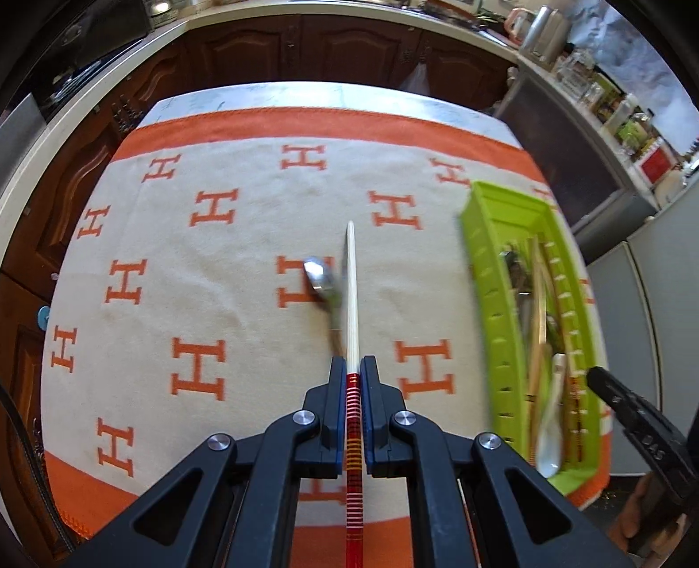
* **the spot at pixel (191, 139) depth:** 27.1cm
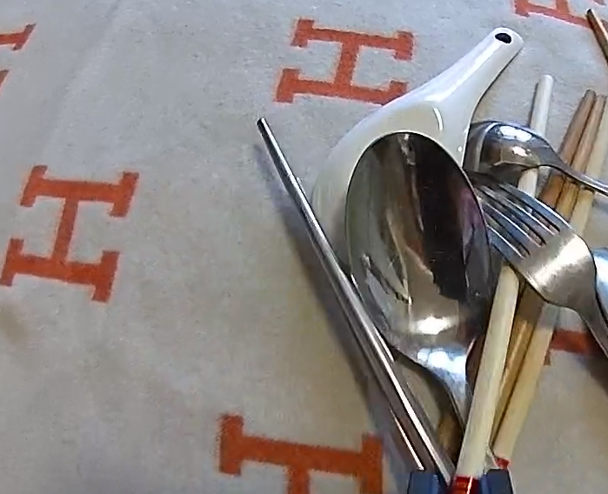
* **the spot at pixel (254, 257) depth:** 16.1cm
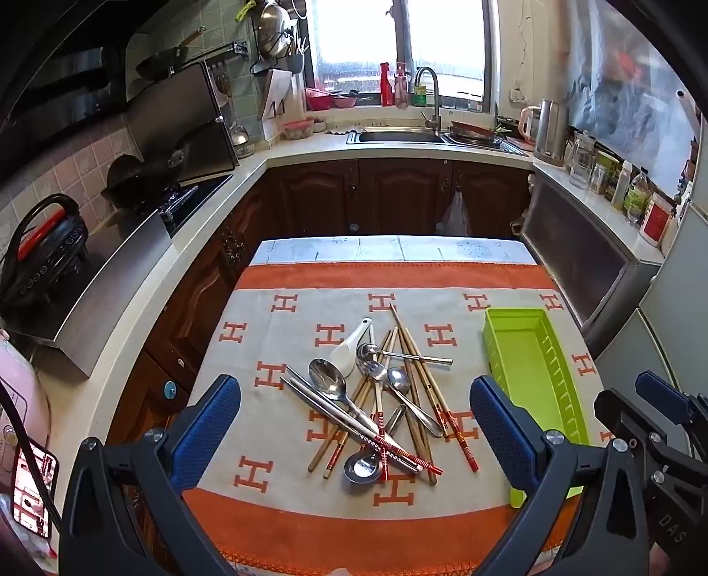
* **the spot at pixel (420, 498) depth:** 24.7cm
